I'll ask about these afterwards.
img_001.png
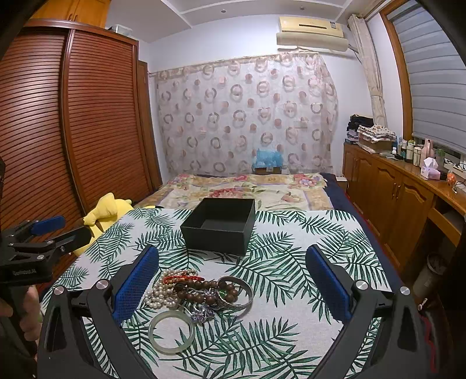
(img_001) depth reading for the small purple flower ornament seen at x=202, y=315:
21 centimeters
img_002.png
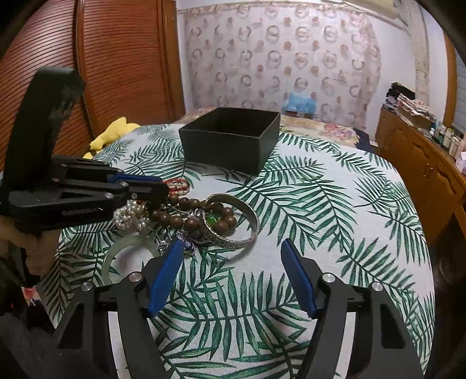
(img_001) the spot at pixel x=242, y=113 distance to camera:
199 centimeters
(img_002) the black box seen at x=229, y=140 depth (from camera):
23 centimeters
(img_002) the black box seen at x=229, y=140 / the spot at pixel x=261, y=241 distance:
13 centimeters
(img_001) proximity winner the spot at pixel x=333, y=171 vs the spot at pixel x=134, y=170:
the spot at pixel x=134, y=170
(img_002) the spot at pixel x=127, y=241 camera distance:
17 centimeters
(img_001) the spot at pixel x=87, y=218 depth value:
60 centimeters
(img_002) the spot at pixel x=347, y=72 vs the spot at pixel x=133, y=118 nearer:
the spot at pixel x=133, y=118
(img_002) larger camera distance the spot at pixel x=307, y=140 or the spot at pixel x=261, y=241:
the spot at pixel x=307, y=140
